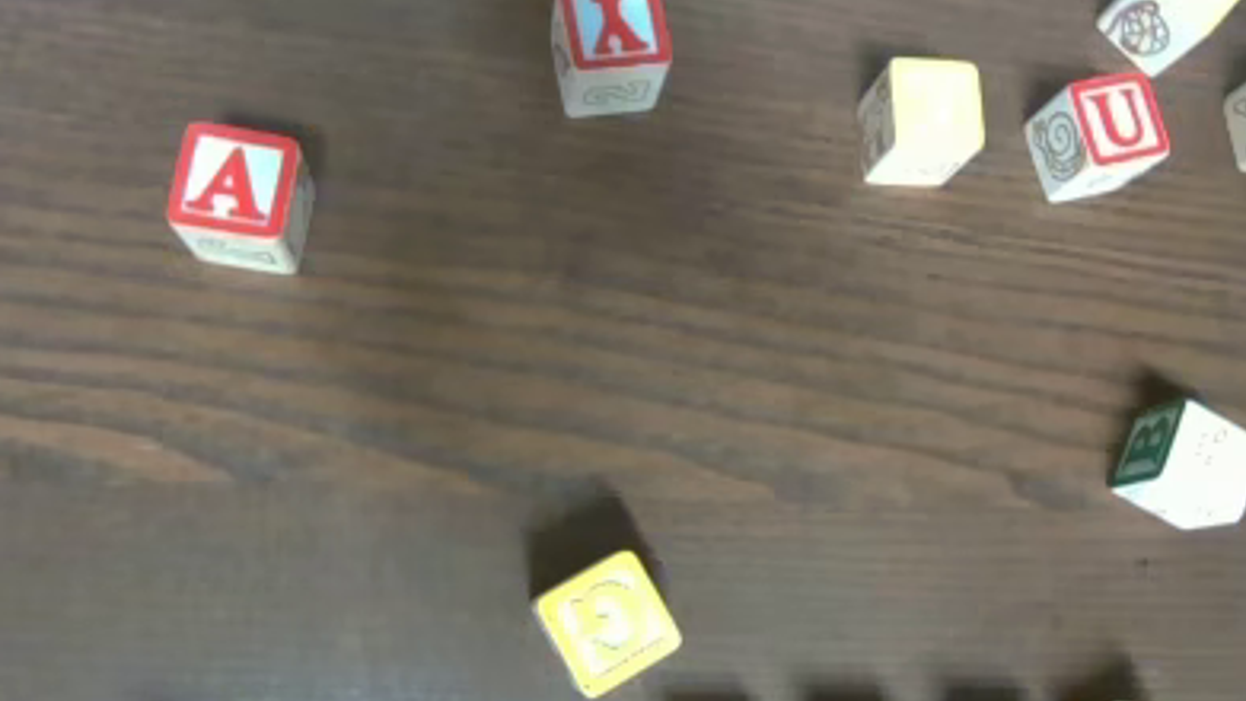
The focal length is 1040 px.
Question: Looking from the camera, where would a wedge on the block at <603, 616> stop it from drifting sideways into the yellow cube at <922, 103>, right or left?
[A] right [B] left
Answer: A

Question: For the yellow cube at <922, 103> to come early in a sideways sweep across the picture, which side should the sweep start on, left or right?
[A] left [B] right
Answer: B

